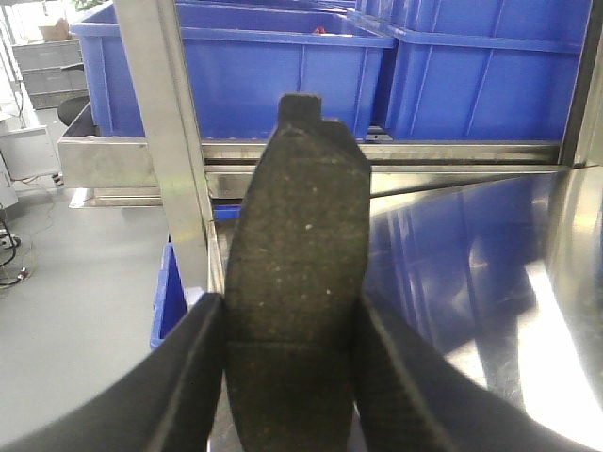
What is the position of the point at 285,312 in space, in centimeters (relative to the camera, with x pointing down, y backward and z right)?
(2.5, -11.0, -0.2)

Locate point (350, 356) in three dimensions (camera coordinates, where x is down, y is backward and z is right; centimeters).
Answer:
(3.7, -11.3, 1.4)

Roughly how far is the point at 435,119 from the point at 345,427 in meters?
0.700

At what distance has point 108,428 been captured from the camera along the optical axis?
65mm

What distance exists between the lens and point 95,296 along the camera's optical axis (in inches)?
71.20

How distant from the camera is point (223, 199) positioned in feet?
2.167

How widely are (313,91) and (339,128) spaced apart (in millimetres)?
652

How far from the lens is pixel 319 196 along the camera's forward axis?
10.7 centimetres

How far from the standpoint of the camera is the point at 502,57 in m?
0.720

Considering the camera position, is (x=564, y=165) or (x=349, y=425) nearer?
(x=349, y=425)

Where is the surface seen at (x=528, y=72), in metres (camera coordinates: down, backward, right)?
(-0.210, -0.739, 0.372)

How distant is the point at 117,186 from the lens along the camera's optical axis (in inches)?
25.99

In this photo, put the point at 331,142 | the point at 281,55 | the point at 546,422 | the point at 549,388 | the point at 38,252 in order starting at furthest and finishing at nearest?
the point at 38,252 → the point at 281,55 → the point at 549,388 → the point at 546,422 → the point at 331,142

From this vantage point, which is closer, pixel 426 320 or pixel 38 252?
pixel 426 320

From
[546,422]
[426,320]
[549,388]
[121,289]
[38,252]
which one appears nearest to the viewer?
[546,422]

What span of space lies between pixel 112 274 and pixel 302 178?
6.553 feet

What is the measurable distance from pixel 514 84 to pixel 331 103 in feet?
0.958

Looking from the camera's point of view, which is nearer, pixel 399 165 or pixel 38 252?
pixel 399 165

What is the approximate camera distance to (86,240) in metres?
2.183

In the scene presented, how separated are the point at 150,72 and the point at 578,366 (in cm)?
52.4

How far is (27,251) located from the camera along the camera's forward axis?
6.936 ft

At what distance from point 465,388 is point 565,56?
2.657ft

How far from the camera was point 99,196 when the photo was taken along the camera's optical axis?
682 mm
